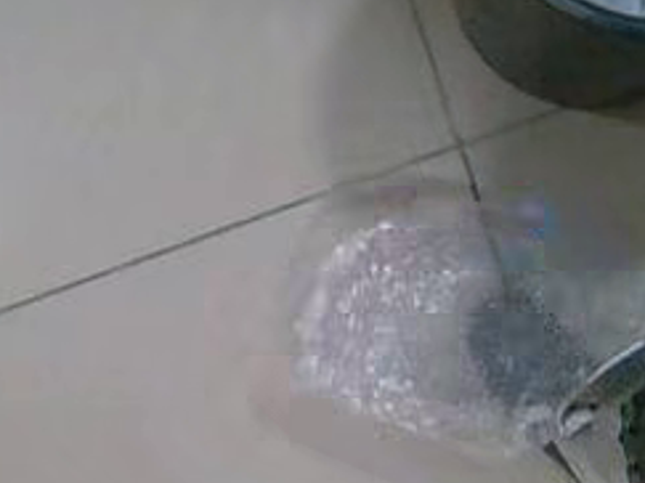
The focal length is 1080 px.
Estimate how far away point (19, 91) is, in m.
0.772
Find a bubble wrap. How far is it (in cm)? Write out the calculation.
Position in the image: (449, 319)
Edge pixels: (417, 431), (521, 213)
Size in pixels = sqrt((521 - 417)^2 + (431 - 213)^2) = 242 px
Real size: about 16.2 cm
Depth = focal length * real size / size in pixels = 1080 * 16.2 / 242 = 72.3 cm
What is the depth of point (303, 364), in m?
0.752
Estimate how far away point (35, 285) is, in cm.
78.1
